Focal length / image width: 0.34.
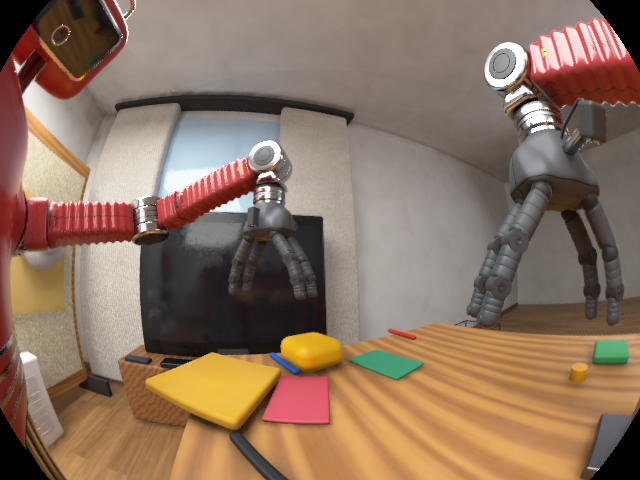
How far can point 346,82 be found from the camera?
1.646m

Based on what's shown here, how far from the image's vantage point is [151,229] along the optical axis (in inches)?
14.47

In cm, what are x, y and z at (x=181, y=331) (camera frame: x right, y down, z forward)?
(-88.1, 58.2, 110.5)

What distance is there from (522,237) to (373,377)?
39.7cm

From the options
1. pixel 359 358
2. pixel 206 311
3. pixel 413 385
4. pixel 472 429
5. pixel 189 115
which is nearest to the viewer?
pixel 472 429

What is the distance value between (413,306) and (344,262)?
1024 millimetres

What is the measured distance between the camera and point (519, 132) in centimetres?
12.3

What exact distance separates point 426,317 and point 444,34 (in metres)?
2.785

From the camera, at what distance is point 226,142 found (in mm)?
1756

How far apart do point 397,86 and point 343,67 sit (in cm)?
57.3

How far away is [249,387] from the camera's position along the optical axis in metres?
0.295

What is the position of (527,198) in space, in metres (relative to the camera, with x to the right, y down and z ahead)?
(0.152, -0.030, 0.106)

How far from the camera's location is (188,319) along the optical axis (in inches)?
44.76

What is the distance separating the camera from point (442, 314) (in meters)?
2.269

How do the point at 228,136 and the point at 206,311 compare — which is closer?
the point at 206,311

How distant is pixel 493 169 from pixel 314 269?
3.994 m

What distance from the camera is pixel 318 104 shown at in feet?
6.424

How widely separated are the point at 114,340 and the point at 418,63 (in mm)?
3450

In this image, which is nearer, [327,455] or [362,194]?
[327,455]

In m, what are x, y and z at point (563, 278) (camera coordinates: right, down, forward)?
(4.599, 0.727, 2.184)

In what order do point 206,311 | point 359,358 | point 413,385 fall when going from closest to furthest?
point 413,385
point 359,358
point 206,311

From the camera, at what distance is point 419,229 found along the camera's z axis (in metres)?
2.325

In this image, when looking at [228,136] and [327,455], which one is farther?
[228,136]
